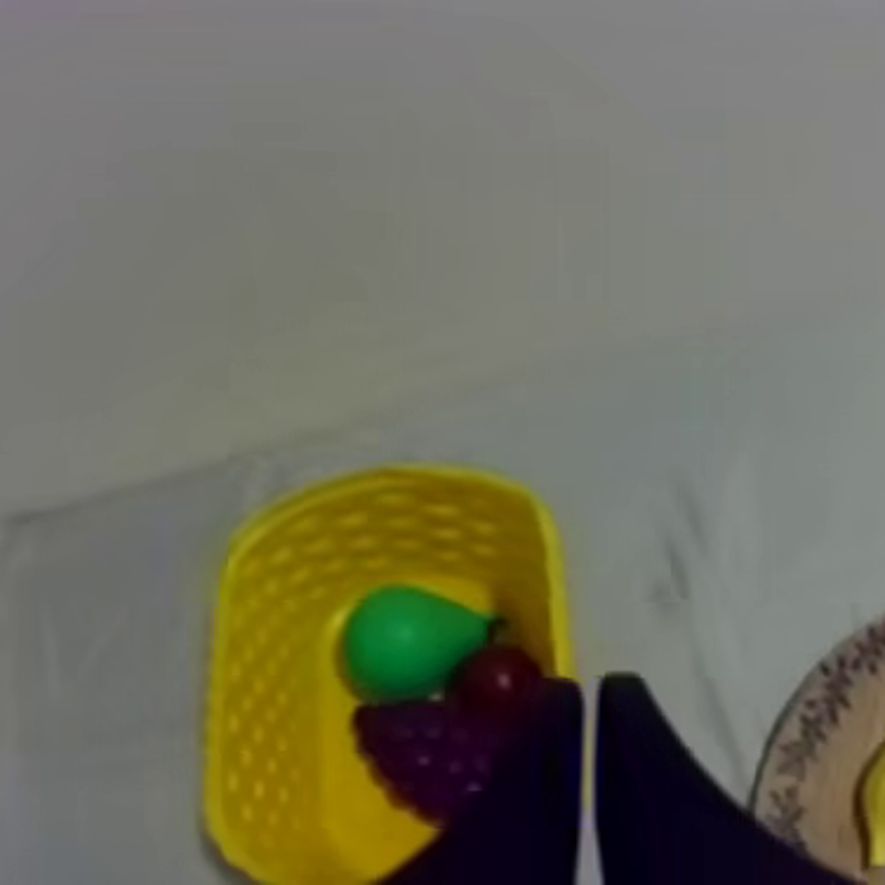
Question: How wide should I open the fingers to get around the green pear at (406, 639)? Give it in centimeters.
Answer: 8.2 centimeters, roughly.

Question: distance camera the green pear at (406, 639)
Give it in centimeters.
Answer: The depth is 50.3 centimeters.

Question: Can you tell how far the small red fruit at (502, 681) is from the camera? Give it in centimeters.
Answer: It's 49.2 centimeters away.

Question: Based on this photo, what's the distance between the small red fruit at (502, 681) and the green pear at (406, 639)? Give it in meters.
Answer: That's roughly 0.060 meters.

